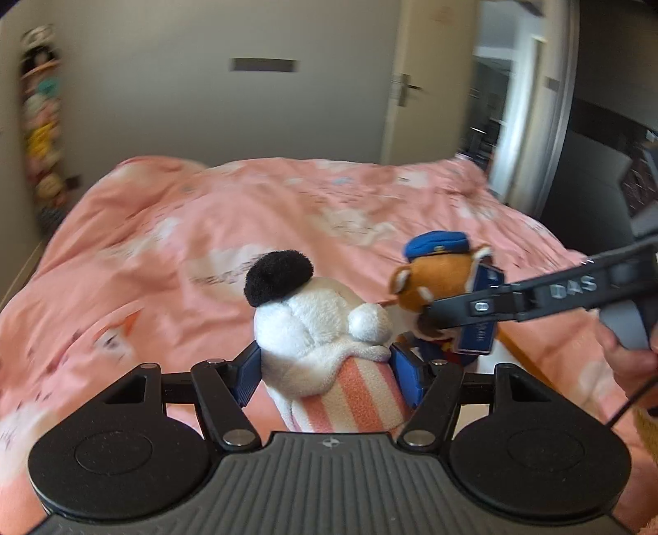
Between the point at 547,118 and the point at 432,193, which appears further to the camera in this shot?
the point at 547,118

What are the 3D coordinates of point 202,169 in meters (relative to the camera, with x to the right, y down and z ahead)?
(-0.464, -0.387, 1.009)

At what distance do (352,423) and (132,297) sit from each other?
444 mm

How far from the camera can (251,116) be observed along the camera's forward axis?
1689 millimetres

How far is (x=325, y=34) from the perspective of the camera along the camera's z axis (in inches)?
59.73

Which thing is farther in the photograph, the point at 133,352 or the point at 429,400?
the point at 133,352

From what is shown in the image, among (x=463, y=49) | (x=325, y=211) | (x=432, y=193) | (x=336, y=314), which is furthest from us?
(x=463, y=49)

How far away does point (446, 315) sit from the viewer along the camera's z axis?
0.544ft

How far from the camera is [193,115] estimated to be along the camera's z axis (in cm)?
154.3

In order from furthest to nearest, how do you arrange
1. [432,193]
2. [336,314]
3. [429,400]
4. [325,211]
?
[432,193] → [325,211] → [336,314] → [429,400]

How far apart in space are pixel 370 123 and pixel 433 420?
2211 mm

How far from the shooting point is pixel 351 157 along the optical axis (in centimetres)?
207.0

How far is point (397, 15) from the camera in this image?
1523 mm

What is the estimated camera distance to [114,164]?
4.834 ft

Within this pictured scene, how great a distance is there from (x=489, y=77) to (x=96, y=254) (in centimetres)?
557.4

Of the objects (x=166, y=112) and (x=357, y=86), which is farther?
(x=357, y=86)

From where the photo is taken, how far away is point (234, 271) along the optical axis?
52.9 cm

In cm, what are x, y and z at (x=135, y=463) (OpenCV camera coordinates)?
(-3.9, 3.8, 4.4)

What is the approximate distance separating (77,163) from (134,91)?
577mm

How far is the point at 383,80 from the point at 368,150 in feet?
1.77

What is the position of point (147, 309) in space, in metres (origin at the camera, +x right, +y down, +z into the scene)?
(-0.272, 0.050, 0.401)

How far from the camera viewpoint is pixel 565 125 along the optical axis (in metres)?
1.34

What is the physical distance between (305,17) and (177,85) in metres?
0.89
